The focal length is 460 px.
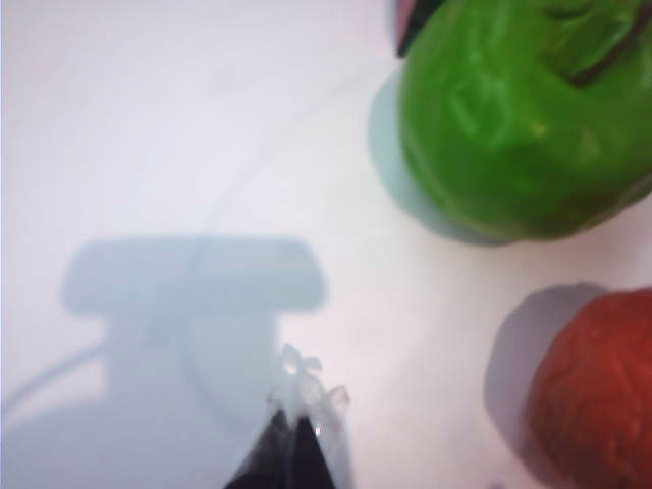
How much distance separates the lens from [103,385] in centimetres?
14.6

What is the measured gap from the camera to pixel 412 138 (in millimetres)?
130

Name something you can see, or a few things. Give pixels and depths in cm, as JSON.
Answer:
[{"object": "apple", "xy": [525, 117], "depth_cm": 10.6}]

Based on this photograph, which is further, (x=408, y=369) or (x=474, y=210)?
(x=408, y=369)

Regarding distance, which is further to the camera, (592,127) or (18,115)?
(18,115)

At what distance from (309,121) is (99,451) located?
13.0 cm

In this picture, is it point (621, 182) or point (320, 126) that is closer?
point (621, 182)

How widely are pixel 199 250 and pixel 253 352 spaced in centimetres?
3.9

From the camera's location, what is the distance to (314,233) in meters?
0.164

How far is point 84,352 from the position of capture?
0.148 m

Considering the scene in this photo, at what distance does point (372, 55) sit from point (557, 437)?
0.474 feet

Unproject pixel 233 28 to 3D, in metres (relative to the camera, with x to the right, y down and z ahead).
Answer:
(-0.038, -0.083, 0.176)

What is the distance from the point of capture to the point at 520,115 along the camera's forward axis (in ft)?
0.349

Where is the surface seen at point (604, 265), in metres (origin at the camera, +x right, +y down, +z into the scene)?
(0.100, 0.007, 0.173)

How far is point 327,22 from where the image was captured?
181 millimetres

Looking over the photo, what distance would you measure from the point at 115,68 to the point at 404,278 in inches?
5.06

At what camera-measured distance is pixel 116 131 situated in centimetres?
16.3

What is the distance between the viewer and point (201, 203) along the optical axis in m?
0.161
